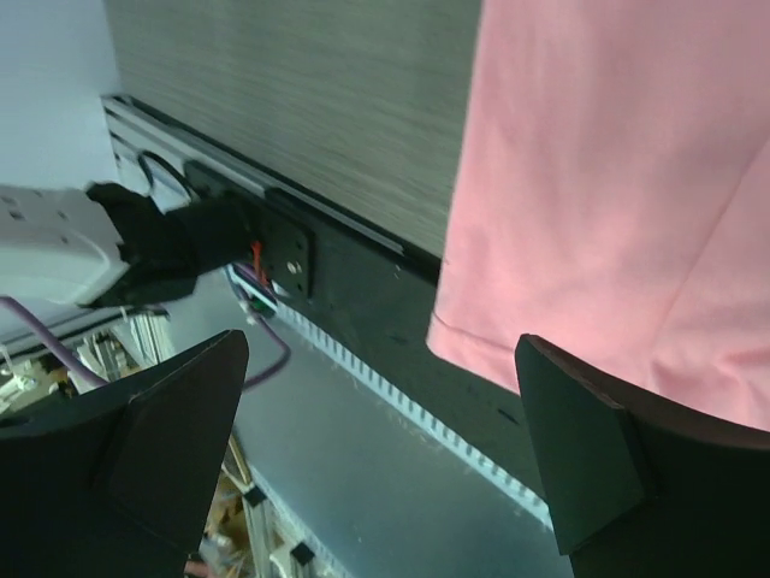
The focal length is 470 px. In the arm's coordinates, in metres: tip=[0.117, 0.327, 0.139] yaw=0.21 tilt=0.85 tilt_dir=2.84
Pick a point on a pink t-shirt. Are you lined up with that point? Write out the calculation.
Pink t-shirt: pixel (610, 219)
Where the gripper would land if lowered straight down: (563, 239)
Gap right in the image ~ 0.020 m
Gap up in the image ~ 0.015 m
Image right, in the arm's axes = (cos(yaw), sin(yaw)) = (cos(0.21), sin(0.21)) = (0.978, 0.208)
Image up, in the arm's axes = (-sin(yaw), cos(yaw)) = (-0.208, 0.978)
Move = gap right * image right + gap up * image up = 0.020 * (0.978, 0.208) + 0.015 * (-0.208, 0.978) = (0.016, 0.019) m
Goal = tip + move = (0.117, 0.327) + (0.016, 0.019) = (0.133, 0.346) m
Distance to move = sqrt(0.016**2 + 0.019**2) = 0.025 m
Lined up (within 0.02 m)? 0.025 >= 0.02, so no
